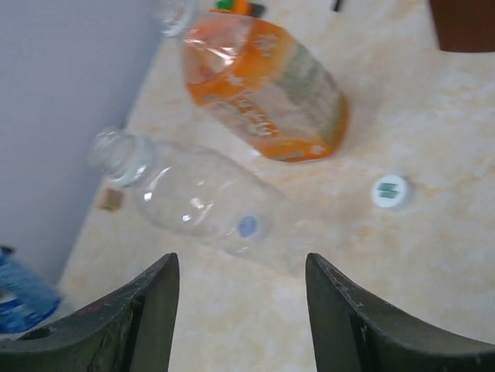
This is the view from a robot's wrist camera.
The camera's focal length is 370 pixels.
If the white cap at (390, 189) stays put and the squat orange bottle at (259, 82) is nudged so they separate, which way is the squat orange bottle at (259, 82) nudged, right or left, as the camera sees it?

left

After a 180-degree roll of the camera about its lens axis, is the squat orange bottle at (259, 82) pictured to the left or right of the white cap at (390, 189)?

right

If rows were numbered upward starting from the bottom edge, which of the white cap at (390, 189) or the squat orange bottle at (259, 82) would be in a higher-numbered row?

the squat orange bottle

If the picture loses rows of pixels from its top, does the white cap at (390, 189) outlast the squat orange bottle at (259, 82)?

yes

